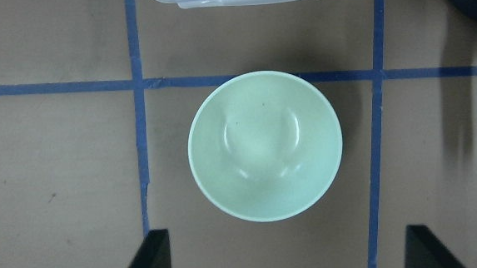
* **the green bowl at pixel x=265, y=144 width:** 13.5 cm
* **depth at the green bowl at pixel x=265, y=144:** 39.2 cm
